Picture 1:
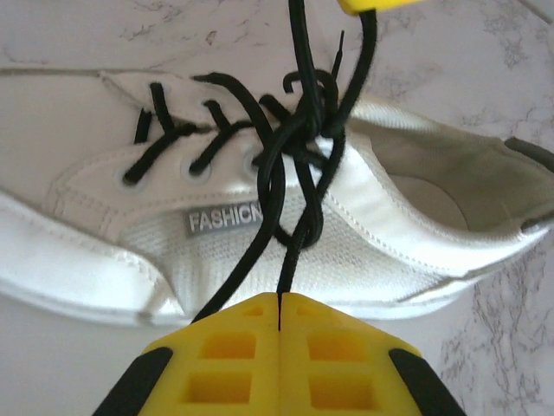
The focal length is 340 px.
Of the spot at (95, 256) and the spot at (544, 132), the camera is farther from the spot at (544, 132).
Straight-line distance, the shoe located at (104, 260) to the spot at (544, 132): 379 mm.
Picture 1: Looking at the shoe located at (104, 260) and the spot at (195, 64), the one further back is the spot at (195, 64).
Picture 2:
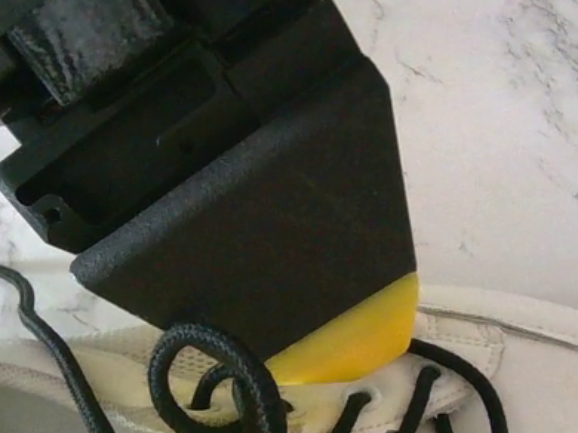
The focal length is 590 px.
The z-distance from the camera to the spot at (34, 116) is 89 mm.
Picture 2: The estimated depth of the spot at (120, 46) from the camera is 75 mm.
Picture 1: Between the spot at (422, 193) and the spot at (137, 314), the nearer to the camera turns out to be the spot at (137, 314).
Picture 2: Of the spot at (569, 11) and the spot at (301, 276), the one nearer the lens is the spot at (301, 276).
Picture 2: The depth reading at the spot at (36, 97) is 84 mm.
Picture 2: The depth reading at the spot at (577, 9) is 279 mm.
